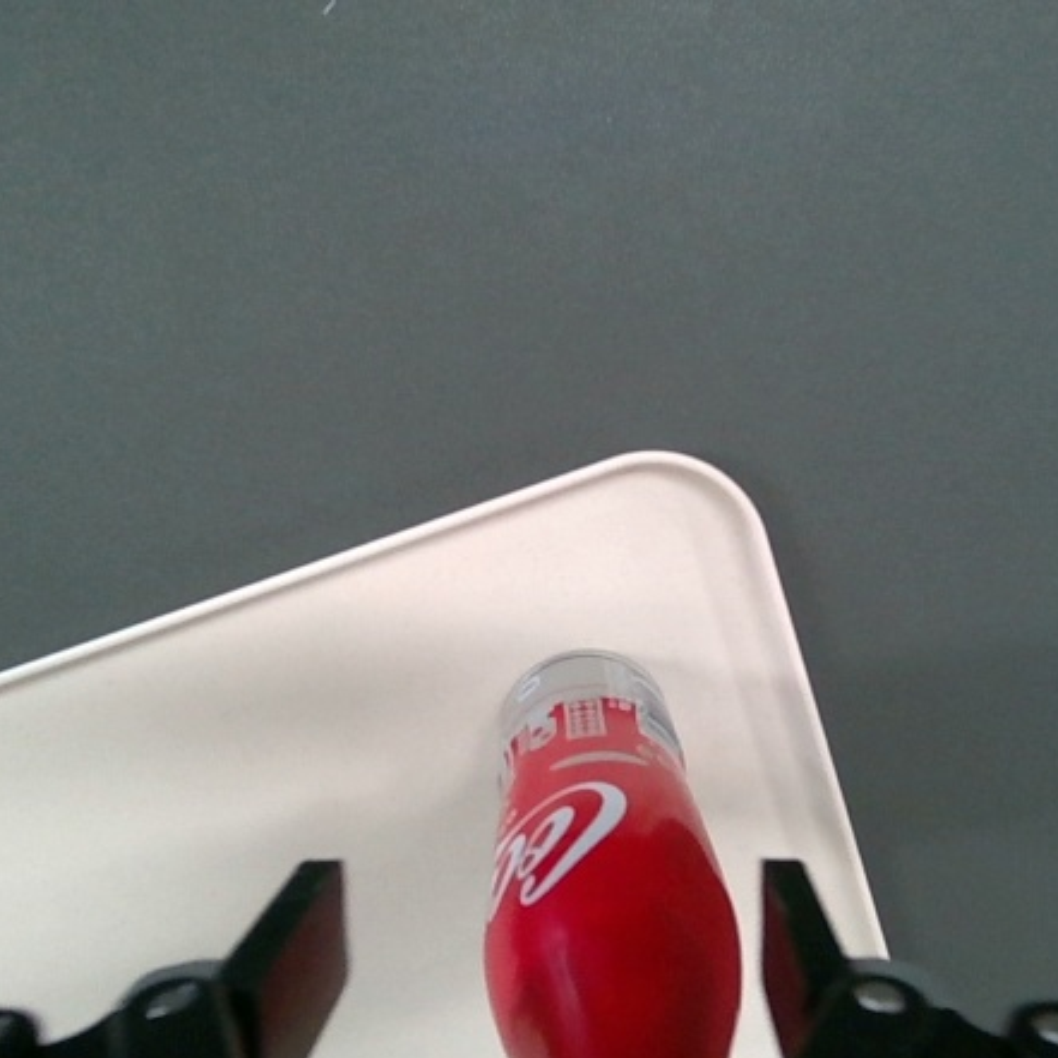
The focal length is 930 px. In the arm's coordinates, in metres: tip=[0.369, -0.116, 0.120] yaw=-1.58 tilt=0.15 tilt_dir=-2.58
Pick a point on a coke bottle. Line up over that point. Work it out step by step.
Coke bottle: at (608, 948)
Spot straight below the gripper: (540, 894)
Gap right in the image: about 0.010 m
Gap up in the image: about 0.002 m
Image right, in the arm's axes = (cos(yaw), sin(yaw)) = (cos(-1.58), sin(-1.58)) = (-0.009, -1.000)
Image up, in the arm's axes = (-sin(yaw), cos(yaw)) = (1.000, -0.009)
Move = gap right * image right + gap up * image up = 0.010 * (-0.009, -1.000) + 0.002 * (1.000, -0.009) = (0.002, -0.010) m
New position = tip + move = (0.369, -0.116) + (0.002, -0.010) = (0.371, -0.126) m
Length of the move = sqrt(0.002^2 + (-0.010)^2) = 0.010 m
Lined up before the move (within 0.02 m)? 0.010 < 0.02, so yes
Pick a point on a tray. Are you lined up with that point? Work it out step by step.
Tray: at (183, 747)
Spot straight below the gripper: (540, 894)
Gap right in the image: about -0.105 m
Gap up in the image: about -0.025 m (as if seen from straight overhead; perspective puts the point's pixel above the landing spot)
Image right, in the arm's axes = (cos(yaw), sin(yaw)) = (cos(-1.58), sin(-1.58)) = (-0.009, -1.000)
Image up, in the arm's axes = (-sin(yaw), cos(yaw)) = (1.000, -0.009)
Move = gap right * image right + gap up * image up = -0.105 * (-0.009, -1.000) + (-0.025) * (1.000, -0.009) = (-0.024, 0.105) m
New position = tip + move = (0.369, -0.116) + (-0.024, 0.105) = (0.345, -0.011) m
Length of the move = sqrt((-0.024)^2 + 0.105^2) = 0.108 m
Lined up (within 0.02 m)? 0.108 >= 0.02, so no
